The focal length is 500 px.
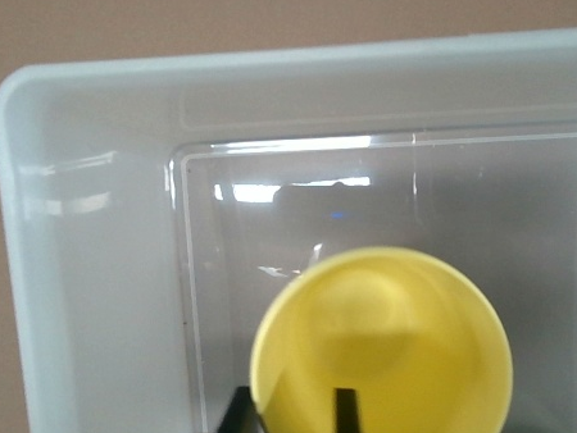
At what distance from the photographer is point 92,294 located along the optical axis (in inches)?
6.82

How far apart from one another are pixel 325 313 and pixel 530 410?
0.11 m

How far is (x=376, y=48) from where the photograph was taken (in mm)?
125

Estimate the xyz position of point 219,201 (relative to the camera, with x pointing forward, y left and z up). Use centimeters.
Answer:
(23.6, 3.2, 0.7)

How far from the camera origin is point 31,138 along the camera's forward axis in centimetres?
14.7

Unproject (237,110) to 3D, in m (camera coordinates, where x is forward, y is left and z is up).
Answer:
(0.180, 0.018, 0.037)

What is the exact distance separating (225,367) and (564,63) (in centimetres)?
18.9

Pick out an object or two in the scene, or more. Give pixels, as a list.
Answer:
- clear plastic bin (92, 256)

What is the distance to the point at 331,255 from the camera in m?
0.23

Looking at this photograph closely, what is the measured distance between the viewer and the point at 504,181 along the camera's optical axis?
21.8 cm

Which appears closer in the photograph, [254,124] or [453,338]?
[453,338]

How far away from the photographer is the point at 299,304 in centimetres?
19.9

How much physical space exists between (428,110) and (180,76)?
0.327 feet

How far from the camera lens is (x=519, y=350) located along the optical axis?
220mm

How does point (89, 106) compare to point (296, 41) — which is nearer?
point (89, 106)

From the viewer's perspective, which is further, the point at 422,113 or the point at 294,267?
the point at 294,267

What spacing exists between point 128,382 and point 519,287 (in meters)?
0.17

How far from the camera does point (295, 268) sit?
0.762ft
